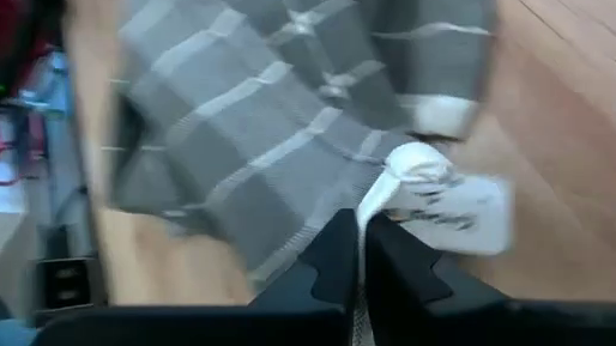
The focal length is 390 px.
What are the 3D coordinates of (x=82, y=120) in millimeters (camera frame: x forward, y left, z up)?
(429, 246, 58)

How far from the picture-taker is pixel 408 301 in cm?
6.5

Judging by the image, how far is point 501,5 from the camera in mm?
153

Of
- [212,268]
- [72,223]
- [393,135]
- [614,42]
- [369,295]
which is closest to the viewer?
[369,295]

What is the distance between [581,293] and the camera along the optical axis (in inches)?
4.92

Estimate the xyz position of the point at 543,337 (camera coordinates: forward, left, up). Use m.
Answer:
(0.033, -0.021, -0.014)

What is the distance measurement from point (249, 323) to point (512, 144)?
0.461 ft

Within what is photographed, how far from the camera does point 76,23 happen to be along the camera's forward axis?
0.487 m

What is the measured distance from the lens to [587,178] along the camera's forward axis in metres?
0.128

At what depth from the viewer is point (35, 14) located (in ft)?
1.832

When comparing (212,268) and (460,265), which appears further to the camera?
(212,268)

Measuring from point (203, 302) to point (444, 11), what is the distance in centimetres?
21.9

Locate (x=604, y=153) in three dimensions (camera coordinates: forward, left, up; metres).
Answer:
(0.125, -0.100, 0.006)

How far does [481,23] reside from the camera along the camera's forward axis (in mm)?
156

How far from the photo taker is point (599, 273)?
123 mm

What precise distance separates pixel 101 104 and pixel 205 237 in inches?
9.10

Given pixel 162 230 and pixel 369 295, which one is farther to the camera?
pixel 162 230

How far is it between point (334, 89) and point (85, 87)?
0.377 meters

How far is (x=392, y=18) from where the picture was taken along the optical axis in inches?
6.87

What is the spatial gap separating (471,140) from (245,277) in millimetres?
150

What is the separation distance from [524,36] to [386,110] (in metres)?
0.061

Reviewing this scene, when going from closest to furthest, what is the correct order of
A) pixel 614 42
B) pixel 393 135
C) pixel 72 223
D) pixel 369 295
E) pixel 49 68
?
pixel 369 295 → pixel 614 42 → pixel 393 135 → pixel 72 223 → pixel 49 68

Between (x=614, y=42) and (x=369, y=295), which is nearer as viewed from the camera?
(x=369, y=295)
